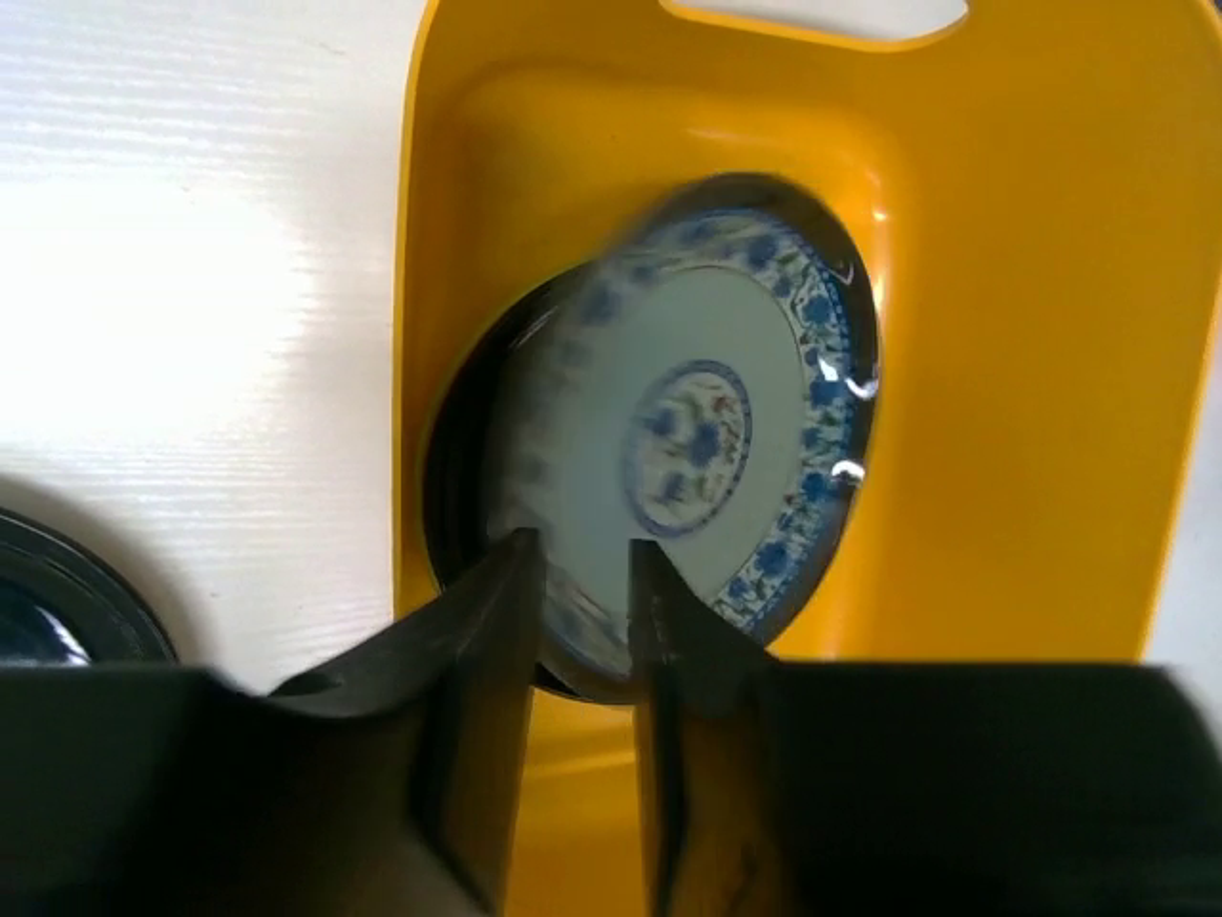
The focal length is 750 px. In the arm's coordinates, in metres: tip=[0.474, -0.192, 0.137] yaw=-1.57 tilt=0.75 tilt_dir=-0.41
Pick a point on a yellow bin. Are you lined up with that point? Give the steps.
Yellow bin: at (1016, 163)
Where the gripper would land if it went straight down: (512, 483)
Offset right in the image: about 0.157 m
Offset up in the image: about 0.093 m
Image right, in the arm's axes = (cos(yaw), sin(yaw)) = (cos(-1.57), sin(-1.57)) = (0.001, -1.000)
Image up, in the arm's axes = (-sin(yaw), cos(yaw)) = (1.000, 0.001)
Move = offset right * image right + offset up * image up = 0.157 * (0.001, -1.000) + 0.093 * (1.000, 0.001) = (0.093, -0.157) m
Goal = tip + move = (0.474, -0.192) + (0.093, -0.157) = (0.567, -0.349) m
Length of the move = sqrt(0.093^2 + (-0.157)^2) = 0.182 m
Lined up (within 0.02 m)? 0.182 >= 0.02, so no
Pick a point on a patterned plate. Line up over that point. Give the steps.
Patterned plate: at (690, 405)
Where the gripper would land if it went straight down: (512, 483)
Offset right in the image: about 0.050 m
Offset up in the image: about 0.021 m
Image right, in the arm's axes = (cos(yaw), sin(yaw)) = (cos(-1.57), sin(-1.57)) = (0.001, -1.000)
Image up, in the arm's axes = (-sin(yaw), cos(yaw)) = (1.000, 0.001)
Move = offset right * image right + offset up * image up = 0.050 * (0.001, -1.000) + 0.021 * (1.000, 0.001) = (0.021, -0.050) m
Goal = tip + move = (0.474, -0.192) + (0.021, -0.050) = (0.495, -0.242) m
Length of the move = sqrt(0.021^2 + (-0.050)^2) = 0.054 m
Lined up to begin with (within 0.02 m)? 0.054 >= 0.02, so no
